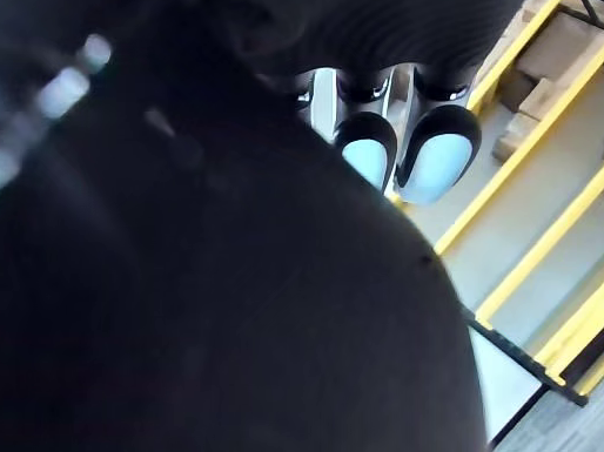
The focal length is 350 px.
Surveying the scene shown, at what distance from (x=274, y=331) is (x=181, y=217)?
0.021 m

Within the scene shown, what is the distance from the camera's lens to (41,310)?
0.044 meters

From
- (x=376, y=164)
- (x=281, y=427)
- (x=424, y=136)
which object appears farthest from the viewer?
(x=376, y=164)

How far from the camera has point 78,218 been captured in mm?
40

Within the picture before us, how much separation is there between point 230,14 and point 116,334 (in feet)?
0.139

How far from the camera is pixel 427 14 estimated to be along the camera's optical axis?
0.053 meters

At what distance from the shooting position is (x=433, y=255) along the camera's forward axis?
2.41 inches

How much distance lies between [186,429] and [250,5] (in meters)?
0.053

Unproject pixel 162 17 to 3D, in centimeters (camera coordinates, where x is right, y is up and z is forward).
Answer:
(-1.6, 2.4, 4.3)

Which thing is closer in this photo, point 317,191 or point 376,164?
point 317,191

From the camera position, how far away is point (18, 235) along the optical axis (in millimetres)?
43

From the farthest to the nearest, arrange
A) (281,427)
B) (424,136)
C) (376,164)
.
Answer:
(376,164)
(424,136)
(281,427)

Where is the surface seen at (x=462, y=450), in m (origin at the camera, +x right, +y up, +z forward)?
(0.021, -0.029, 0.044)

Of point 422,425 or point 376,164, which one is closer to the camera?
point 422,425

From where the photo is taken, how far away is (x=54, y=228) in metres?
0.039

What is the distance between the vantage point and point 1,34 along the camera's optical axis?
0.140 ft

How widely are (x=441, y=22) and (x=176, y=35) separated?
1.47 inches

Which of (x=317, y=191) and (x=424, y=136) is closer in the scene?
(x=317, y=191)

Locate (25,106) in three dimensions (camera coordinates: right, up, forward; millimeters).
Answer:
(-36, 15, 47)

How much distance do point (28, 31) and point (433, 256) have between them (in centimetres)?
6.4

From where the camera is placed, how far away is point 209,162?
0.046m

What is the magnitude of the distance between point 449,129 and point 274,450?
0.088 metres

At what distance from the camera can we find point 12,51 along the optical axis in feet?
0.145
